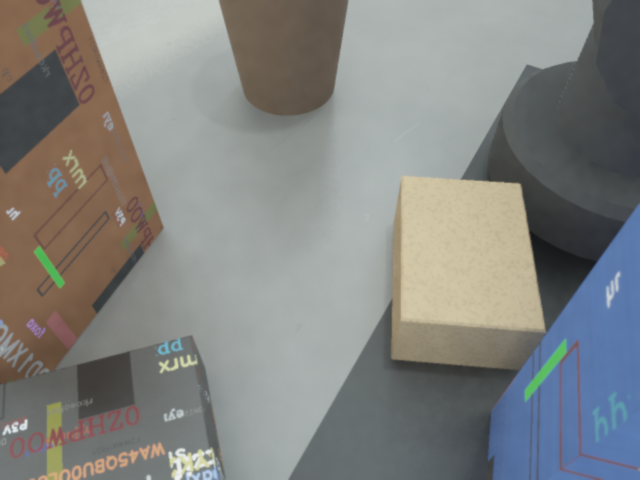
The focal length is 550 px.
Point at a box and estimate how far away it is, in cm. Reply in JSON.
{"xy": [463, 275], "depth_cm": 19.8}
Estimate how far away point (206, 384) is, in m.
0.198
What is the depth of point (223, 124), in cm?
29.3
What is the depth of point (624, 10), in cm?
16.2
